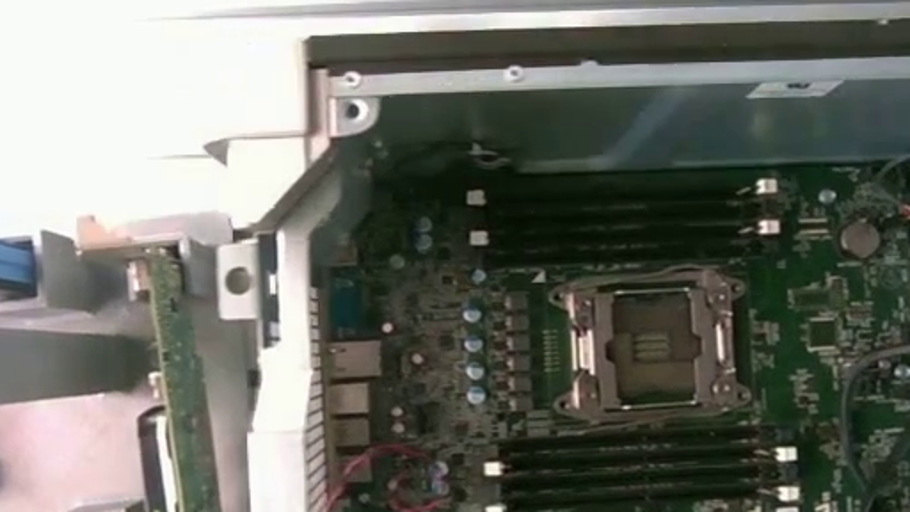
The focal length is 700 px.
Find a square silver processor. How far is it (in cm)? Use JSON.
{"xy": [654, 333], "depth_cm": 36.1}
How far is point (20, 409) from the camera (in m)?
0.366
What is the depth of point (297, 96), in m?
0.211
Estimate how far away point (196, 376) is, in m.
0.336
